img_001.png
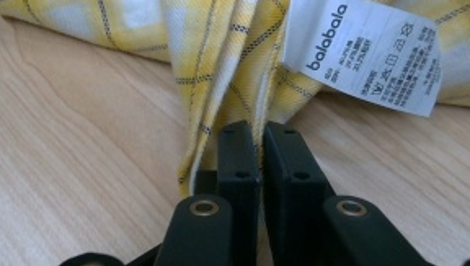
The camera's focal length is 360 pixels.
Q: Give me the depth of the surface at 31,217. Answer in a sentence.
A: The camera sees the surface at 31,217 at a depth of 106 mm.
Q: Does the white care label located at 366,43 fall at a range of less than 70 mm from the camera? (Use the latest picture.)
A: No
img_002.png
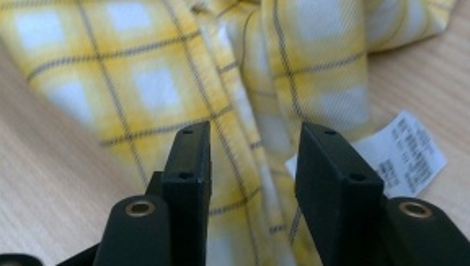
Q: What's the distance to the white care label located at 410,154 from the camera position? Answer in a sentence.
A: The white care label located at 410,154 sits 123 mm from the camera.
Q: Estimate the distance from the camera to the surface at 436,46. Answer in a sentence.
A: The distance between the lens and the surface at 436,46 is 156 mm.
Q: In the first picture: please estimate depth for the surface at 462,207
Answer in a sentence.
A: The camera is separated from the surface at 462,207 by 111 mm.
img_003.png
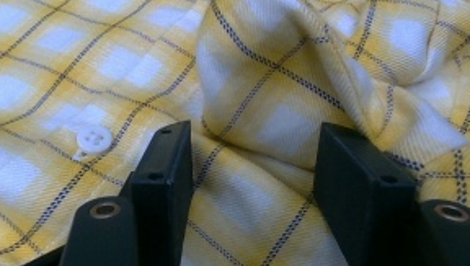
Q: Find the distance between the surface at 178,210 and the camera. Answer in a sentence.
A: In camera coordinates, the surface at 178,210 has a depth of 75 mm.
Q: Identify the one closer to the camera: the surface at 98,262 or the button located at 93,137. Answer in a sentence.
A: Between the surface at 98,262 and the button located at 93,137, the one that comes first in depth is the surface at 98,262.
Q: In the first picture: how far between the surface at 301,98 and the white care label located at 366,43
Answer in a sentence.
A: Between the surface at 301,98 and the white care label located at 366,43, the distance is 29 mm.
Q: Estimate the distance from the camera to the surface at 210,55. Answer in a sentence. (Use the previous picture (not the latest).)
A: The camera is separated from the surface at 210,55 by 136 mm.
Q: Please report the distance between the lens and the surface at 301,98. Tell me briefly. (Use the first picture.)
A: The camera depth at the surface at 301,98 is 108 mm.
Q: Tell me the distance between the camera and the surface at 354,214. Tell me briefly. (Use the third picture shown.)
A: The surface at 354,214 sits 73 mm from the camera.
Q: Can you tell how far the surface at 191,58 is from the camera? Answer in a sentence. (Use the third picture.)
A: The distance from the camera to the surface at 191,58 is 129 mm.
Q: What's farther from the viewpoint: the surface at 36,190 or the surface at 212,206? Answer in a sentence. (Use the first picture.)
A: Between the surface at 36,190 and the surface at 212,206, the greater distance from the camera belongs to the surface at 36,190.
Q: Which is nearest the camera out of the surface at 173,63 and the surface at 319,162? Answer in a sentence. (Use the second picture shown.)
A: Weighing the surface at 173,63 against the surface at 319,162 for camera distance, the nearer is the surface at 319,162.
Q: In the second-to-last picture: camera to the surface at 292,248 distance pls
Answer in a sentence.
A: By my estimate, the surface at 292,248 is 113 mm from the camera.
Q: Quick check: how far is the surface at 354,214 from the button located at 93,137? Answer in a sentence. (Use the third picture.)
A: Taking depth into account, the surface at 354,214 and the button located at 93,137 are 80 mm apart.
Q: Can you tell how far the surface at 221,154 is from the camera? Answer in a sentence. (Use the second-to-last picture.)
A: The distance between the lens and the surface at 221,154 is 124 mm.
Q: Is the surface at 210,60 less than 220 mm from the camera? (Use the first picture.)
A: Yes
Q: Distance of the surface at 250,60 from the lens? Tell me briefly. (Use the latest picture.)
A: The depth of the surface at 250,60 is 95 mm.
